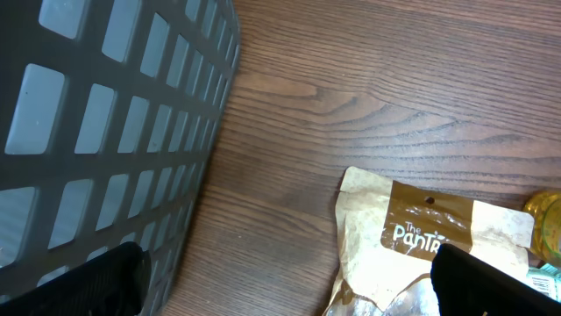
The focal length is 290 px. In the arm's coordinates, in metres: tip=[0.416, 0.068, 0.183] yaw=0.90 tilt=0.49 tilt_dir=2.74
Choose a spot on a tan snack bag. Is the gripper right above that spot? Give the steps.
Tan snack bag: at (398, 219)
Where the gripper would land: (307, 197)
Gap right in the image ~ 0.078 m
Gap up in the image ~ -0.013 m
Image right, in the arm's axes = (cos(yaw), sin(yaw)) = (cos(0.90), sin(0.90)) = (0.622, 0.783)
Image up, in the arm's axes = (-sin(yaw), cos(yaw)) = (-0.783, 0.622)
Move = gap right * image right + gap up * image up = 0.078 * (0.622, 0.783) + (-0.013) * (-0.783, 0.622) = (0.059, 0.053) m
Target = tip + move = (0.416, 0.068) + (0.059, 0.053) = (0.475, 0.121) m
Distance to move = sqrt(0.059**2 + 0.053**2) = 0.079 m
Lined up (within 0.02 m)? 0.079 >= 0.02, so no
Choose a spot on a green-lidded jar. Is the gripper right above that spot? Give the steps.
Green-lidded jar: at (542, 206)
Where the gripper would land: (307, 197)
Gap right in the image ~ 0.193 m
Gap up in the image ~ 0.000 m
Image right, in the arm's axes = (cos(yaw), sin(yaw)) = (cos(0.90), sin(0.90)) = (0.622, 0.783)
Image up, in the arm's axes = (-sin(yaw), cos(yaw)) = (-0.783, 0.622)
Move = gap right * image right + gap up * image up = 0.193 * (0.622, 0.783) + 0.000 * (-0.783, 0.622) = (0.120, 0.151) m
Target = tip + move = (0.416, 0.068) + (0.120, 0.151) = (0.536, 0.219) m
Distance to move = sqrt(0.120**2 + 0.151**2) = 0.193 m
Lined up (within 0.02 m)? 0.193 >= 0.02, so no
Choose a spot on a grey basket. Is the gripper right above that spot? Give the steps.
Grey basket: at (119, 66)
Where the gripper would land: (307, 197)
Gap right in the image ~ -0.067 m
Gap up in the image ~ 0.070 m
Image right, in the arm's axes = (cos(yaw), sin(yaw)) = (cos(0.90), sin(0.90)) = (0.622, 0.783)
Image up, in the arm's axes = (-sin(yaw), cos(yaw)) = (-0.783, 0.622)
Move = gap right * image right + gap up * image up = -0.067 * (0.622, 0.783) + 0.070 * (-0.783, 0.622) = (-0.096, -0.009) m
Target = tip + move = (0.416, 0.068) + (-0.096, -0.009) = (0.320, 0.059) m
Distance to move = sqrt((-0.096)**2 + (-0.009)**2) = 0.096 m
Lined up (within 0.02 m)? 0.096 >= 0.02, so no
